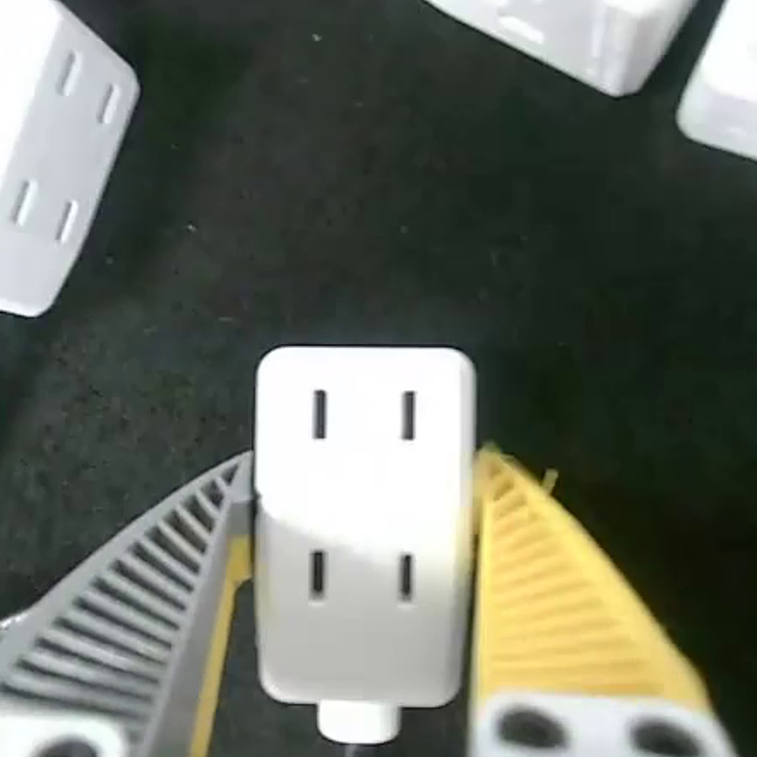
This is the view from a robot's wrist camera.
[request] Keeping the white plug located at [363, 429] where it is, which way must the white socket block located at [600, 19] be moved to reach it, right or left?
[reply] left
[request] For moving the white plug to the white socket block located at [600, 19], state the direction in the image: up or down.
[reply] up
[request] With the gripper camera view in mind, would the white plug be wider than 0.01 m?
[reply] yes
